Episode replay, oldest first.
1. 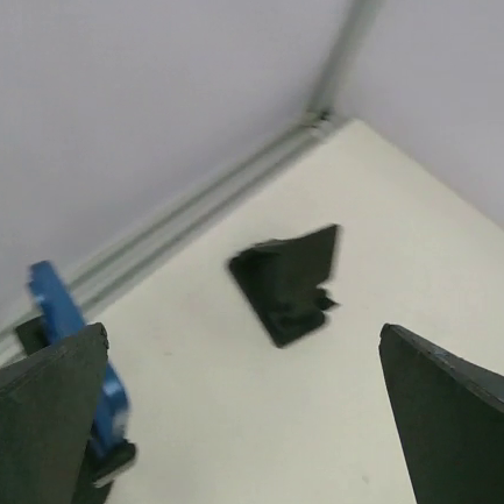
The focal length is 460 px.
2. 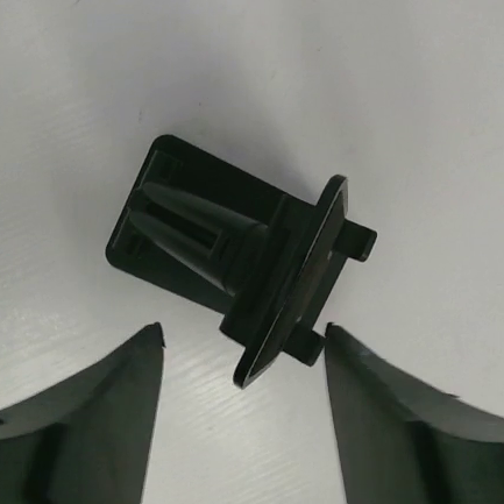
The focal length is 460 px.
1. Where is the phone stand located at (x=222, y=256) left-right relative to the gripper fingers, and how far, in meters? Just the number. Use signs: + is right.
-0.007
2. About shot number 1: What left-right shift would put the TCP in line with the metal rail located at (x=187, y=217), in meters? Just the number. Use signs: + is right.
-0.072
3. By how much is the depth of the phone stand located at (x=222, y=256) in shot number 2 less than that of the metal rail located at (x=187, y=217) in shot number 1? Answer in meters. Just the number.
0.390
